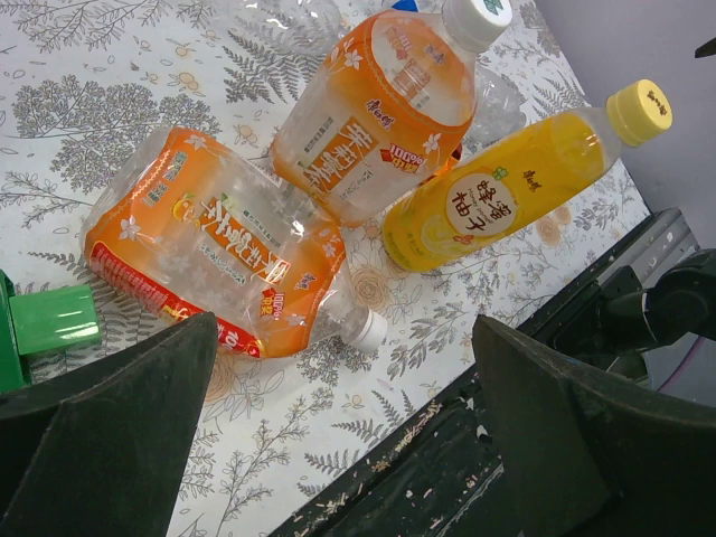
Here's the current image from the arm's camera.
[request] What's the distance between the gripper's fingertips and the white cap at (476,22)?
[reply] Approx. 15.6 cm.
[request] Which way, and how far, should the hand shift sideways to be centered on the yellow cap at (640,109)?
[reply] Right: 14.6 cm.
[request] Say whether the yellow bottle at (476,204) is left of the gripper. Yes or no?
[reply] No.
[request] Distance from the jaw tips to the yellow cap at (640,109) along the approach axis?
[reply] Approx. 12.0 cm.
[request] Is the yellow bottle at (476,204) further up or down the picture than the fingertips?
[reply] Up.
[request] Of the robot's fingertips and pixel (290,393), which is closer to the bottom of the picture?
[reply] Pixel (290,393).
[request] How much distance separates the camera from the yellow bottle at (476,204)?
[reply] Approx. 29.7 cm.
